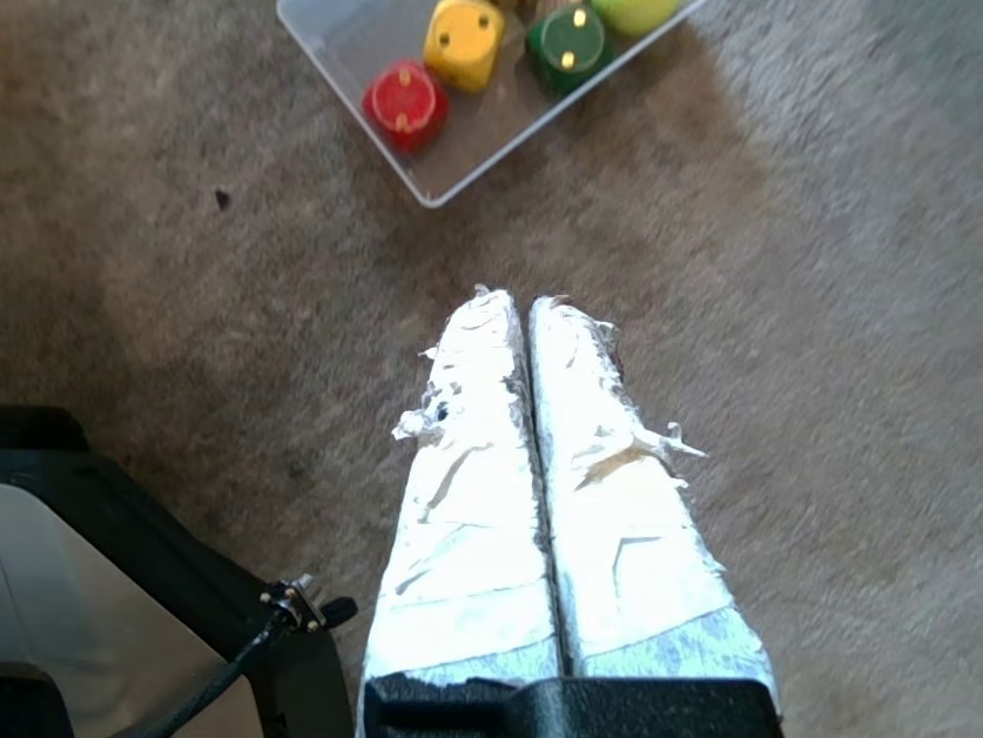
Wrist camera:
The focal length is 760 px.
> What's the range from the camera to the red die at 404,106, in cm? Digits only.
54.3
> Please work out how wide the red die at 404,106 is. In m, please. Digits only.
0.053
